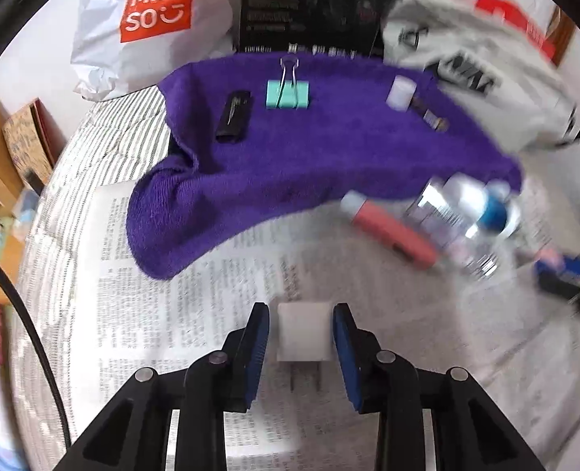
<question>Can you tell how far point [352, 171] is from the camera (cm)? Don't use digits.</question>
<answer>fifteen centimetres</answer>
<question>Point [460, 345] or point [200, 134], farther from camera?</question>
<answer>point [200, 134]</answer>
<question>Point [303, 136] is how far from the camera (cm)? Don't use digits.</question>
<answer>twenty centimetres</answer>
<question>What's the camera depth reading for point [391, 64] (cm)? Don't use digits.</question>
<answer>twenty-seven centimetres</answer>
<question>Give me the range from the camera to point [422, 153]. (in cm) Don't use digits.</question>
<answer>twenty-one centimetres</answer>
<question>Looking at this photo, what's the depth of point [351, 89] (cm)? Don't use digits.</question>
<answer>twenty-six centimetres</answer>
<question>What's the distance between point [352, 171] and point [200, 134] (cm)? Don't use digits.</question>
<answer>thirteen centimetres</answer>
